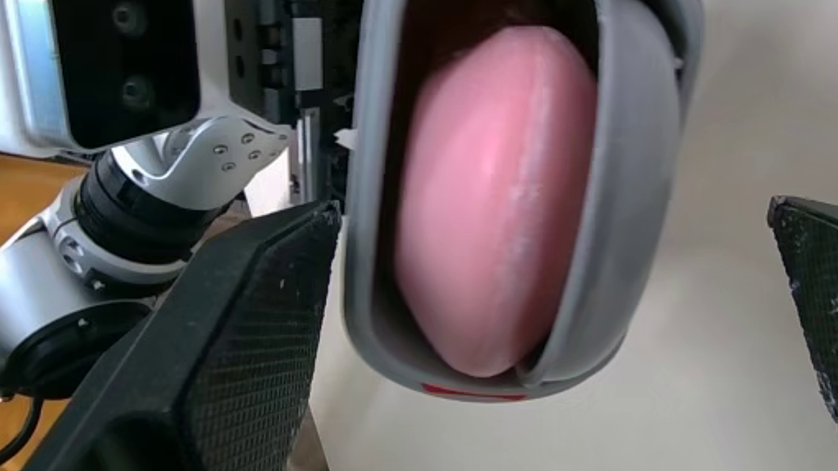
Q: Which is narrower in reality: the pink soap or the grey lid?
A: pink soap
Q: Horizontal direction for moving the pink soap to the grey lid? (left/right)
A: right
